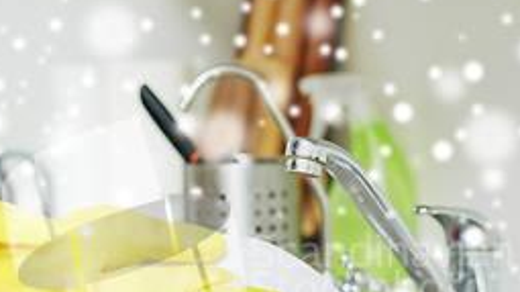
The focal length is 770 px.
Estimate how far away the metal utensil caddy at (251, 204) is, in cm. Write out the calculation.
Opposite edges: (184, 192), (299, 192)
Actual size ~ 14.8 cm
Apparent size = 299 - 184 = 115 px
Distance from the camera = focal length * actual size / apparent size = 770 * 14.8 / 115 = 99.1 cm
